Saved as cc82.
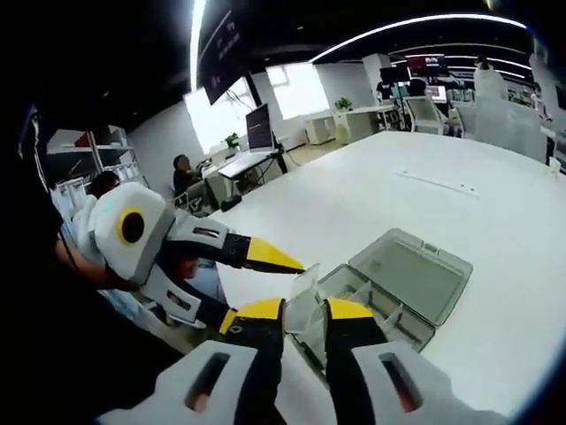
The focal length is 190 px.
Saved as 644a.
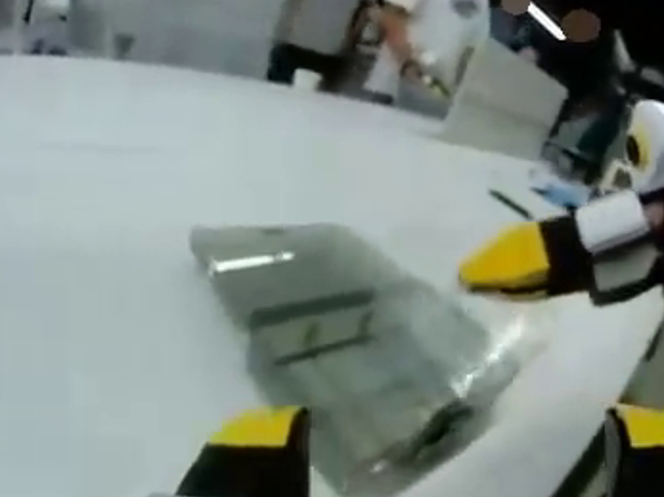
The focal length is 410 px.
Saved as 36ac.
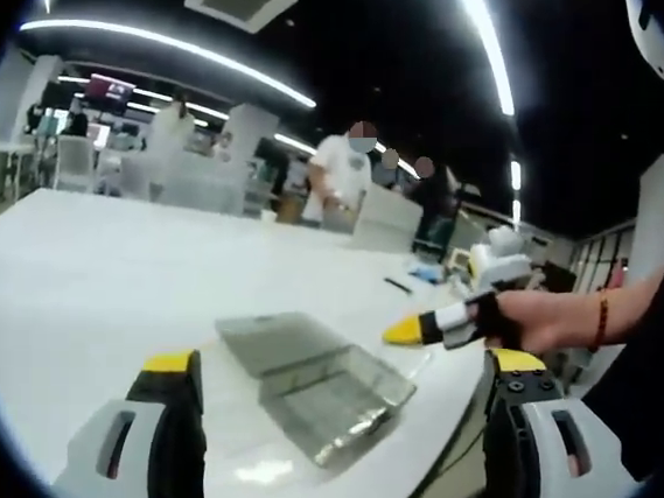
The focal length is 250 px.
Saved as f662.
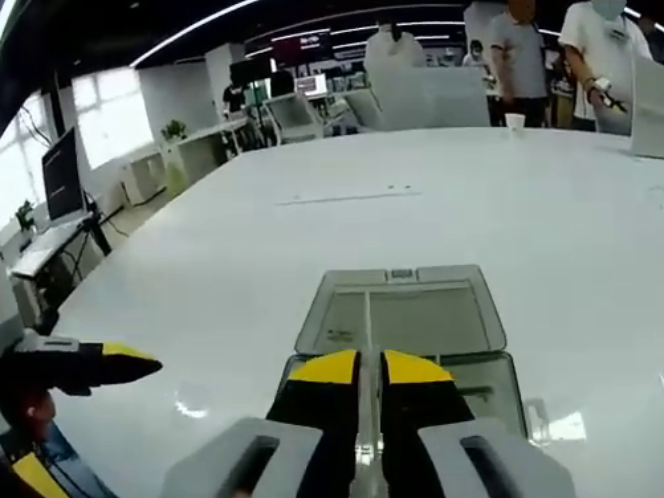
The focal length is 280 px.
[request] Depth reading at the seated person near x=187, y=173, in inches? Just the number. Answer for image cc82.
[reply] 115.7
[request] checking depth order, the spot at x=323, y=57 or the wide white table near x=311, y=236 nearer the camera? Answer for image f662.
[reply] wide white table near x=311, y=236
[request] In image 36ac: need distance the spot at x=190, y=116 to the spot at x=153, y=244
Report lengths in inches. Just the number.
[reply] 82.7
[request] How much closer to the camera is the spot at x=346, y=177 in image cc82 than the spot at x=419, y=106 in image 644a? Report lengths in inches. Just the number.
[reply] 39.7
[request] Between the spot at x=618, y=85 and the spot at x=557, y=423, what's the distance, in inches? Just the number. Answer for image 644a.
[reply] 87.5
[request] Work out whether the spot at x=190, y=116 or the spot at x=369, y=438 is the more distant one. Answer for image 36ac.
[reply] spot at x=190, y=116
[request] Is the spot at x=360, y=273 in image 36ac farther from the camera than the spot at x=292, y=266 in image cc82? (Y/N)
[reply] Y
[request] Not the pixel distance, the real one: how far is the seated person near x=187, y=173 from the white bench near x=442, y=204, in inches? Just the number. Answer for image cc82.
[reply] 141.2
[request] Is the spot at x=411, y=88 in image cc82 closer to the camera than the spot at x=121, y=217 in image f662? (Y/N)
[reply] Y
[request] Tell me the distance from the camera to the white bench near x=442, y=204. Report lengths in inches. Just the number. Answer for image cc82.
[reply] 13.3
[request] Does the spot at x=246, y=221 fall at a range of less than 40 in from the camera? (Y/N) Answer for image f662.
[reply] Y
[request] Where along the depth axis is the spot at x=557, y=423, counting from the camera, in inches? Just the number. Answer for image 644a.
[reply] 11.0
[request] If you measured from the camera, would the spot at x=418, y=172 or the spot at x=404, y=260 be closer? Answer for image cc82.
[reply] spot at x=404, y=260
